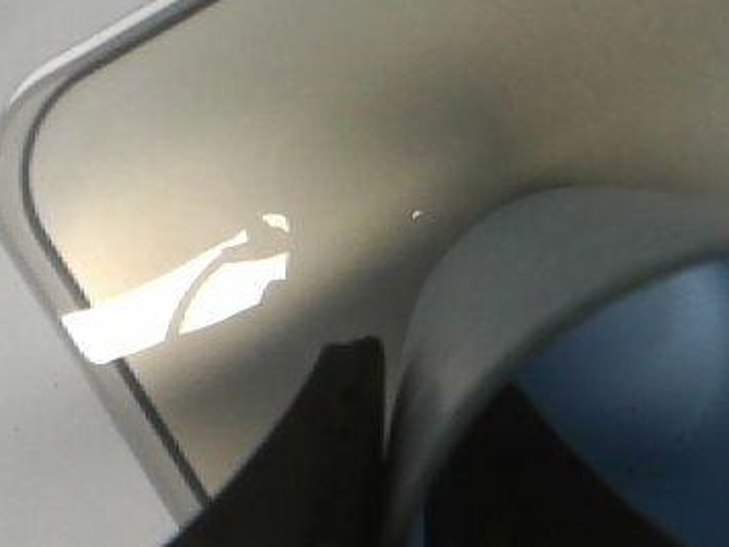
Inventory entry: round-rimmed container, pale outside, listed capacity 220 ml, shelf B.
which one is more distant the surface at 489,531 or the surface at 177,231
the surface at 177,231
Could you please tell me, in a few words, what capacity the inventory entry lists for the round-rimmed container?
220 ml
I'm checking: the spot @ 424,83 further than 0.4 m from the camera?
no
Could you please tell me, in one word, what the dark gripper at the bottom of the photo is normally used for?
Grasping
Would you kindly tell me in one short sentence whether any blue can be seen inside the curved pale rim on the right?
Yes, there is blue inside the curved pale rim.
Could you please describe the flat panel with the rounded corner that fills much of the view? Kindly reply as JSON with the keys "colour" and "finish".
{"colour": "beige-grey", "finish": "shiny"}
